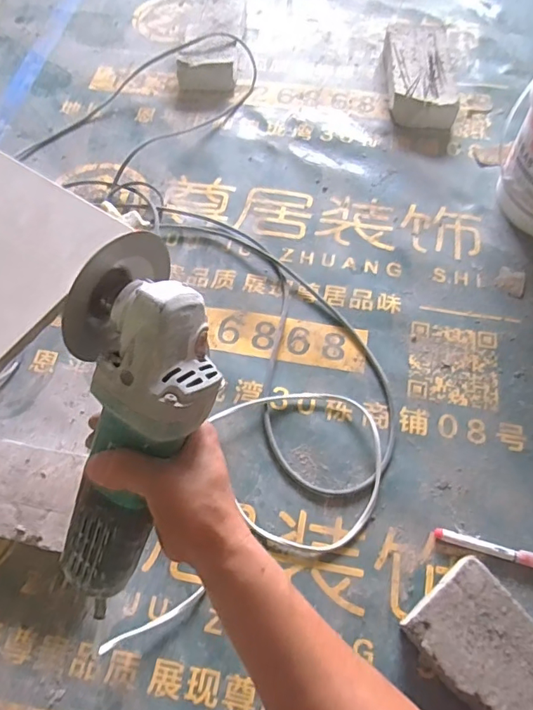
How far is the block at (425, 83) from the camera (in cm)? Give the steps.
Edge pixels: (412, 24), (426, 129)
Actual span ≈ 18.8 cm
Span in the image = √((426 - 412)² + (129 - 24)²) = 106 px
Focal length ≈ 500 px
Depth = focal length × actual span / span in the image = 500 × 18.8 / 106 = 88.7 cm
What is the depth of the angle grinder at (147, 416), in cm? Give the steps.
Edge pixels: (101, 248), (101, 618)
Actual span ≈ 26.1 cm
Span in the image = 618 - 248 = 370 px
Depth = focal length × actual span / span in the image = 500 × 26.1 / 370 = 35.3 cm
